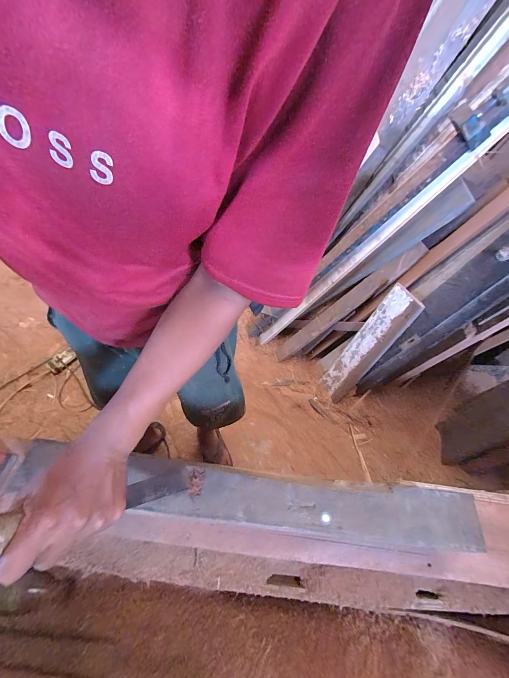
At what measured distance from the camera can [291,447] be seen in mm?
1259

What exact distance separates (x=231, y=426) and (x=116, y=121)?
1.25 metres

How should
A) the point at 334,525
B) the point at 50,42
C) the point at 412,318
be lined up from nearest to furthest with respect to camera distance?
the point at 50,42
the point at 334,525
the point at 412,318

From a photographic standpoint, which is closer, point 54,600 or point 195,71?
point 195,71

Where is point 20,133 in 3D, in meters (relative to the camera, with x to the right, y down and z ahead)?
(-0.120, -0.106, 0.145)

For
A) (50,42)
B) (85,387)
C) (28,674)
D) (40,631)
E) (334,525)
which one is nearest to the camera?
(50,42)

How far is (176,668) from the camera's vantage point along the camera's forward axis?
47.4 cm

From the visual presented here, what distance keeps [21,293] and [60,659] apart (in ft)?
5.94

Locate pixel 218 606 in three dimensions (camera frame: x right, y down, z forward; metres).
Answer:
(-0.071, 0.536, 0.566)

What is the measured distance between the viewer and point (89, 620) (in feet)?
1.73

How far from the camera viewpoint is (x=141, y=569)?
486 mm

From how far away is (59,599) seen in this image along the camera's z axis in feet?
1.81

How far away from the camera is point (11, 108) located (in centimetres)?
13.7

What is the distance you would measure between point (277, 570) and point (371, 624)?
0.845ft

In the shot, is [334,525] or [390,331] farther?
[390,331]

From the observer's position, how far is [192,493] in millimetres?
391

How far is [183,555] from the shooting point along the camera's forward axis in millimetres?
486

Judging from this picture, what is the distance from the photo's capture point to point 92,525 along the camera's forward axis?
262 mm

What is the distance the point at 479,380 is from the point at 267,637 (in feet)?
4.33

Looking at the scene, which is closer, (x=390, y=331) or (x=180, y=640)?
(x=180, y=640)

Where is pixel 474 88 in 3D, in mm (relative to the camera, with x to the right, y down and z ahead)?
(783, -892, 1005)

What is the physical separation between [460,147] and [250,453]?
51.24 inches

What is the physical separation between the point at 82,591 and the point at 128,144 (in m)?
0.79
